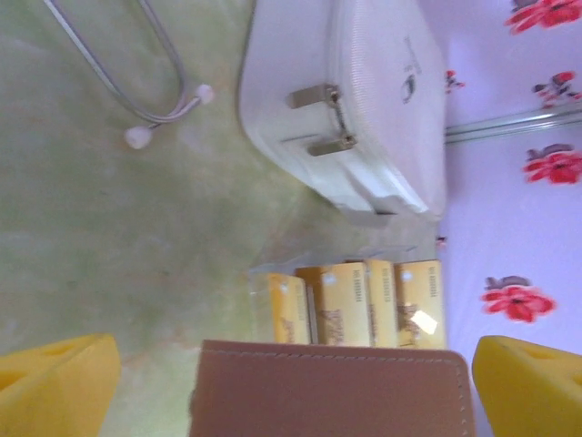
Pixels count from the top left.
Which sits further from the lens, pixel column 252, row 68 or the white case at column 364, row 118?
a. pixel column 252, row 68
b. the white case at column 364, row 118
a. pixel column 252, row 68

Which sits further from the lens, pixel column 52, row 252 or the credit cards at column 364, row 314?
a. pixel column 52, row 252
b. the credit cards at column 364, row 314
b. the credit cards at column 364, row 314

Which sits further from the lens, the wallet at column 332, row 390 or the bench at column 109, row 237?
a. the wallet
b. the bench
b. the bench

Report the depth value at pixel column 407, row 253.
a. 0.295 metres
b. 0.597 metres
a. 0.295 metres

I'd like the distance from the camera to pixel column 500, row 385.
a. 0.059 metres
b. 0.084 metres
b. 0.084 metres

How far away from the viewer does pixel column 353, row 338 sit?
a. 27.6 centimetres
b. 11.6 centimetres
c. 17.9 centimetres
a. 27.6 centimetres

